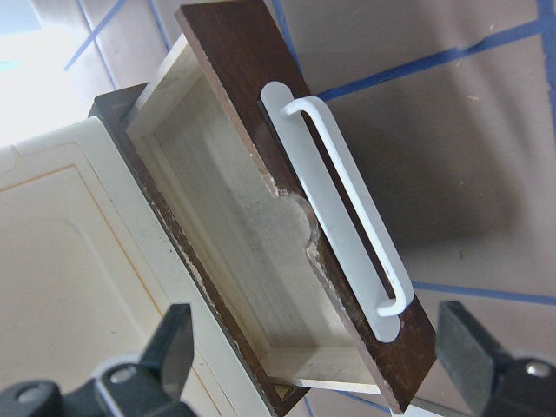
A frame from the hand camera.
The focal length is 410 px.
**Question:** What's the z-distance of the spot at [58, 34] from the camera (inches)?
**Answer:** ~33.4 in

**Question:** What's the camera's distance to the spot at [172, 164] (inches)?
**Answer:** ~18.1 in

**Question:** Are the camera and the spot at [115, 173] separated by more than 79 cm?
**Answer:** no

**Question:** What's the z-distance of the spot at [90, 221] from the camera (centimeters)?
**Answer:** ~33.6 cm

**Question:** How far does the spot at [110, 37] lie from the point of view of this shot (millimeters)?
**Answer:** ~704 mm

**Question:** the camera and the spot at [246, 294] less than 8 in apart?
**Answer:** no

